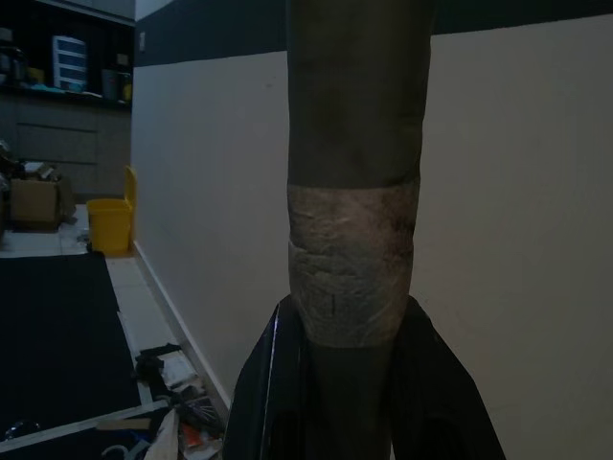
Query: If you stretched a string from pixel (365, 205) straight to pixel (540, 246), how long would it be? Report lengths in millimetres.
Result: Between pixel (365, 205) and pixel (540, 246), the distance is 433mm.
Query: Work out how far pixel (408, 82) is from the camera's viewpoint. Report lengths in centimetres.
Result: Pixel (408, 82) appears at a camera distance of 6.1cm.
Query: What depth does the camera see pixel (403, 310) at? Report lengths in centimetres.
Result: Measured from the camera, pixel (403, 310) is 7.5cm away.
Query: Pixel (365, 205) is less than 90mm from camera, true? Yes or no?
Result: yes
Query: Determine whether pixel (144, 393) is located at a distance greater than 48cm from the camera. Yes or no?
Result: yes
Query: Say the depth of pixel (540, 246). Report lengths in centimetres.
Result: In this image, the depth of pixel (540, 246) is roughly 41.9cm.
